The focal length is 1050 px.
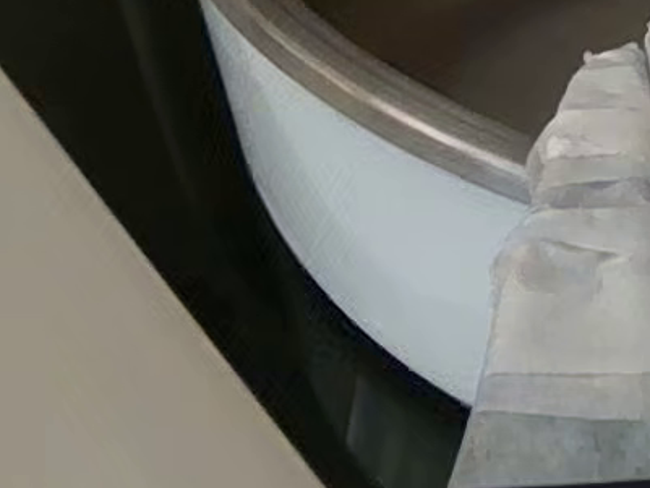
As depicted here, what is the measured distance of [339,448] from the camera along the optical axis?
267 mm

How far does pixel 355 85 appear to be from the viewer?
190 mm

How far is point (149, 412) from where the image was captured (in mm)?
282

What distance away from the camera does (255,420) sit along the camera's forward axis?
0.903ft

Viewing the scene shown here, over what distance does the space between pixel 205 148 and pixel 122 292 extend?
0.175 ft

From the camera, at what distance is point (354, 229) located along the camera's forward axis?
0.769 ft

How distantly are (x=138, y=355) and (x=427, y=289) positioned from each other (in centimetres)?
9.5

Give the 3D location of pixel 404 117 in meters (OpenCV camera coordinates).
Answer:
(0.014, -0.022, 0.185)

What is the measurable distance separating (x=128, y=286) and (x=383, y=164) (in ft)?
0.40

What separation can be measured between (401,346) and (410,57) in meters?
0.10

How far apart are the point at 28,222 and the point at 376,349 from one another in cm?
11.2

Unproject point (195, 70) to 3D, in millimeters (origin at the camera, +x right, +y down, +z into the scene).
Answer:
(-41, -57, 352)

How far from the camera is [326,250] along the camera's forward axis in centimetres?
25.8

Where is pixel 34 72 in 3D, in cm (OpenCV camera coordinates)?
(-9.2, -5.7, 36.2)

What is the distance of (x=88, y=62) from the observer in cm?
36.2

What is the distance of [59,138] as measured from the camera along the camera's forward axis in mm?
343

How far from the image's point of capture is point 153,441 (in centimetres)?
27.7

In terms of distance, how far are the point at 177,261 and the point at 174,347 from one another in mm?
28
